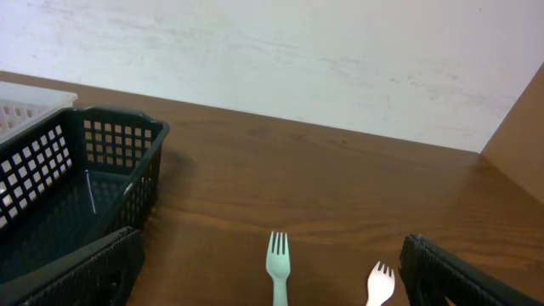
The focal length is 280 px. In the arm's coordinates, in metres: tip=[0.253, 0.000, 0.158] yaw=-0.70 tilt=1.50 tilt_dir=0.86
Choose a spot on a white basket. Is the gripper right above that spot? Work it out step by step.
White basket: at (29, 102)
Where the gripper would land: below the image
Gap right in the image ≈ -0.290 m
Gap up in the image ≈ 0.254 m
Image right, in the arm's axes = (cos(yaw), sin(yaw)) = (cos(-0.70), sin(-0.70)) = (0.765, -0.644)
Image up, in the arm's axes = (-sin(yaw), cos(yaw)) = (0.644, 0.765)
Move = gap right × image right + gap up × image up = -0.290 × (0.765, -0.644) + 0.254 × (0.644, 0.765) = (-0.058, 0.381) m
New position = tip + move = (0.253, 0.000) + (-0.058, 0.381) = (0.195, 0.381) m
Distance to move = √((-0.058)² + 0.381²) = 0.385 m
Lined up (within 0.02 m)? 0.385 ≥ 0.02, so no
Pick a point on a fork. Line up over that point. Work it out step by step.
Fork: at (278, 264)
Where the gripper would land: below the image
Gap right in the image ≈ 0.029 m
Gap up in the image ≈ 0.129 m
Image right, in the arm's axes = (cos(yaw), sin(yaw)) = (cos(-0.70), sin(-0.70)) = (0.765, -0.644)
Image up, in the arm's axes = (-sin(yaw), cos(yaw)) = (0.644, 0.765)
Move = gap right × image right + gap up × image up = 0.029 × (0.765, -0.644) + 0.129 × (0.644, 0.765) = (0.105, 0.080) m
New position = tip + move = (0.253, 0.000) + (0.105, 0.080) = (0.358, 0.080) m
Distance to move = √(0.105² + 0.080²) = 0.132 m
Lined up already (within 0.02 m)? 0.132 ≥ 0.02, so no
